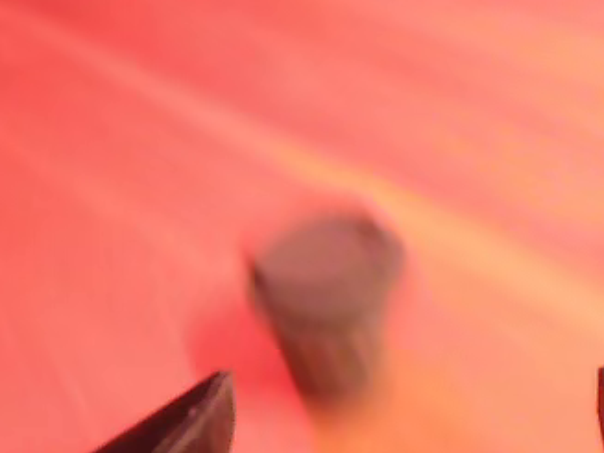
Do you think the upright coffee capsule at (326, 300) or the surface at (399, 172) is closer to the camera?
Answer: The upright coffee capsule at (326, 300)
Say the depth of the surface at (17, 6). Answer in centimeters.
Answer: 37.1 centimetres
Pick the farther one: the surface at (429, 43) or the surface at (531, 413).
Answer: The surface at (429, 43)
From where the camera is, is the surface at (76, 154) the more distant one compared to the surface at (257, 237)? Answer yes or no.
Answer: Yes
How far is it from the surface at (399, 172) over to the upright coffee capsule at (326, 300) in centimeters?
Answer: 9.8 centimetres
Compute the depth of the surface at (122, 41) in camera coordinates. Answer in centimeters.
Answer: 33.9 centimetres
